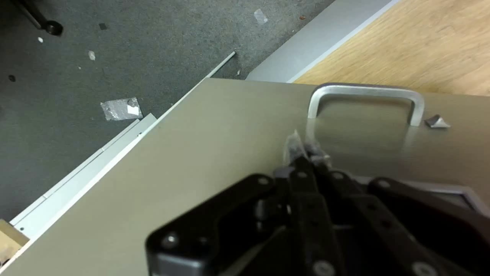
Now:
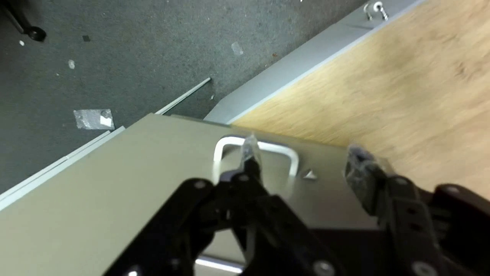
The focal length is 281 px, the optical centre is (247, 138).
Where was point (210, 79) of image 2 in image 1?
[235, 53]
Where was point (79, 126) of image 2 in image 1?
[107, 118]
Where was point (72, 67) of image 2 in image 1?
[92, 58]
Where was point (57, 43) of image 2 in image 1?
[75, 36]
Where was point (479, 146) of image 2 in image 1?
out of view
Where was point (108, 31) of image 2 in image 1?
[123, 15]
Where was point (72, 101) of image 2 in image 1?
[97, 94]
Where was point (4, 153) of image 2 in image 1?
[40, 153]
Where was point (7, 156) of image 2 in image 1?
[43, 154]
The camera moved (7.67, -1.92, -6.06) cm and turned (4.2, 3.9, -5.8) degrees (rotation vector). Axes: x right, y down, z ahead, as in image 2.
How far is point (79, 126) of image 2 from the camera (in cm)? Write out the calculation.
Same point in image 1: (107, 118)
Lens distortion: small
Corrected for the turn = (107, 118) rotated by (-4.2, -3.9, 5.8) degrees = (85, 123)
Shift in x = 85 − 79 = 6 px, too small to triangulate
Estimated depth ≈ 182.2 cm
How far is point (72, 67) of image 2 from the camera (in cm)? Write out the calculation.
Same point in image 1: (92, 58)
Lens distortion: small
Corrected for the turn = (92, 58) rotated by (-4.2, -3.9, 5.8) degrees = (78, 61)
Shift in x = 78 − 72 = 6 px, too small to triangulate
Estimated depth ≈ 167.4 cm
